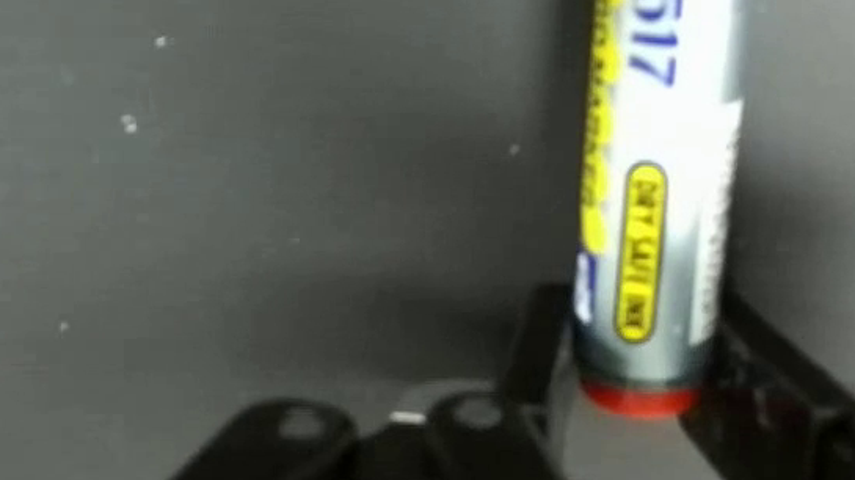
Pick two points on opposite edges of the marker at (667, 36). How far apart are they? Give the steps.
True size ≈ 1.8 cm
Opposite edges: (592, 30), (744, 44)
Size in the image = √((744 − 592)² + (44 − 30)²) = 153 px
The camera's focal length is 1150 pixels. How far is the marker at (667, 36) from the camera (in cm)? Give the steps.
Distance from the camera = focal length × true size ÷ size in the image = 1150 × 1.8 ÷ 153 = 13.5 cm
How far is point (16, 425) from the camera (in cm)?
17.9
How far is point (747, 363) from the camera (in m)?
0.153
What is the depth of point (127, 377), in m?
0.176
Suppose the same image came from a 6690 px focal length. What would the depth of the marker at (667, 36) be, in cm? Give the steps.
Distance from the camera = focal length × true size ÷ size in the image = 6690 × 1.8 ÷ 153 = 78.7 cm
